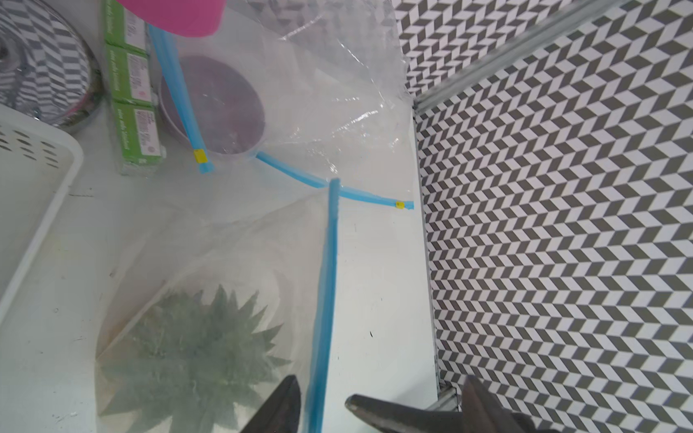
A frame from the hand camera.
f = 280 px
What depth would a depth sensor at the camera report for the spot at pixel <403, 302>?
60.3 cm.

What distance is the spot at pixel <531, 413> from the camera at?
56.8 cm.

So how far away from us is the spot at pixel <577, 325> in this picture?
50.5 cm.

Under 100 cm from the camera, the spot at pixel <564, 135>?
Yes.

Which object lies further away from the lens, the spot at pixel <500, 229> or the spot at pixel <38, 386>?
The spot at pixel <500, 229>.

